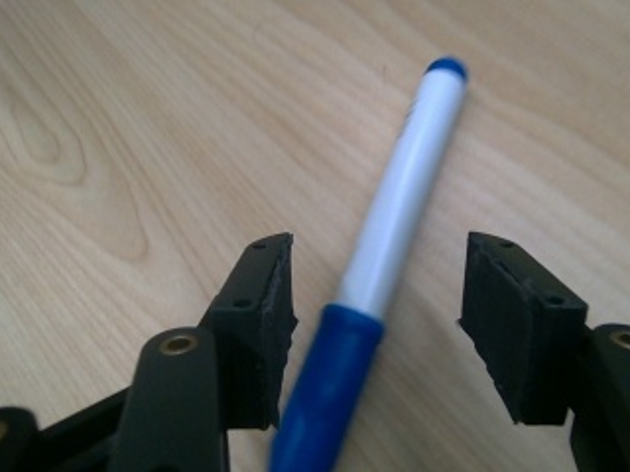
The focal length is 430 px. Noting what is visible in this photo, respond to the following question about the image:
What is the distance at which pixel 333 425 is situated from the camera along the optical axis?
10.5 cm

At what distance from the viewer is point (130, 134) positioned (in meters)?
0.149

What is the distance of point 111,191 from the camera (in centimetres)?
14.2

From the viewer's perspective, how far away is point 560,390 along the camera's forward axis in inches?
2.66

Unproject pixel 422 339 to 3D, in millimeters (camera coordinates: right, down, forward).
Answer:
(30, 29, 117)

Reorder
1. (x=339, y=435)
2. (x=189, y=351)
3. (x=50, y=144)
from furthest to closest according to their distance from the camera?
(x=50, y=144), (x=339, y=435), (x=189, y=351)

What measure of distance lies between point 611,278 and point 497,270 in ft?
0.215

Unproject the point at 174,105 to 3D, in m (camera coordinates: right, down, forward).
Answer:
(-0.049, -0.046, 0.153)

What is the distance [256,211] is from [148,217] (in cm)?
3.4

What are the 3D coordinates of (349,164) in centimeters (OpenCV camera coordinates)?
(1.1, -2.3, 13.9)

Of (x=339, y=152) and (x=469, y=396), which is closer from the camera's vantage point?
(x=469, y=396)

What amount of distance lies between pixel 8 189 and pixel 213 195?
0.067 metres

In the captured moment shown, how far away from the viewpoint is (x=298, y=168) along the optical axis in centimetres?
14.0

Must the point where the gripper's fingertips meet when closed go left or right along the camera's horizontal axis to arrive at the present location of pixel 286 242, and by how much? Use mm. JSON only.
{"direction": "left", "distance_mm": 22}

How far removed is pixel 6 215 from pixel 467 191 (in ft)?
0.478

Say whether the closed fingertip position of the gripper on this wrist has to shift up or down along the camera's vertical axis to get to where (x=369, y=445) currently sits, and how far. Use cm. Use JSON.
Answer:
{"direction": "down", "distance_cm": 4.7}

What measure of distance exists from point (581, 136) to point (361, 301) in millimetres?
94

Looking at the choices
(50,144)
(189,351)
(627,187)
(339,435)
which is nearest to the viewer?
(189,351)

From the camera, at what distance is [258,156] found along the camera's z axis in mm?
142

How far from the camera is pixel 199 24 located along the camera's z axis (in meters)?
0.166

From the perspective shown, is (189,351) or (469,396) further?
(469,396)

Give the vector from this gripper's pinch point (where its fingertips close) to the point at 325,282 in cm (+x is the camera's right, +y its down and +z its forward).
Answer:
(-1.3, 0.7, 1.3)

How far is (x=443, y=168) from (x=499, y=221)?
2.4cm

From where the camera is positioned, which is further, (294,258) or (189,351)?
(294,258)

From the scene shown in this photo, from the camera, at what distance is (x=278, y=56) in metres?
0.158

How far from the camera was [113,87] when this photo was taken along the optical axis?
15.8cm

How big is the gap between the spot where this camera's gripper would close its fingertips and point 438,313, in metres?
0.025
